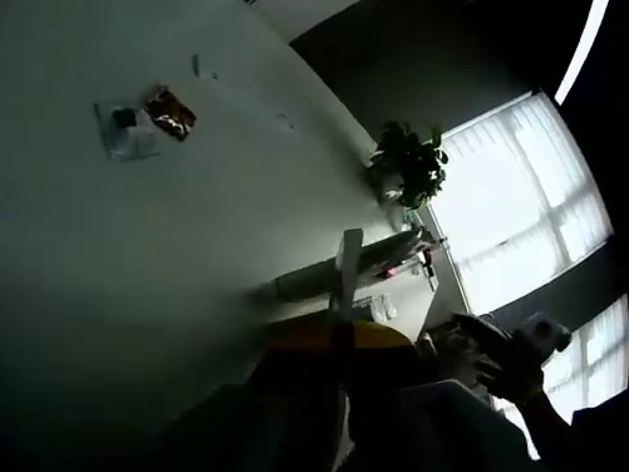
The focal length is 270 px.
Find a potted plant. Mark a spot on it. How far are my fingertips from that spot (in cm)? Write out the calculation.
Where the fingertips would meet: pixel (326, 303), depth ≈ 12.4 cm
Potted plant: pixel (406, 170), depth ≈ 101.1 cm
Forward = object depth − fingertip depth = 101.1 − 12.4 = 88.7 cm
Right of the fingertips ≈ 29.6 cm
Down from the fingertips ≈ -17.3 cm
Total distance = √(forward² + right² + down²) = √(88.7² + 29.6² + (-17.3)²) = 95.1 cm
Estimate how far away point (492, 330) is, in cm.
29.1
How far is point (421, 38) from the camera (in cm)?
256.5
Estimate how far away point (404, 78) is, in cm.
261.3
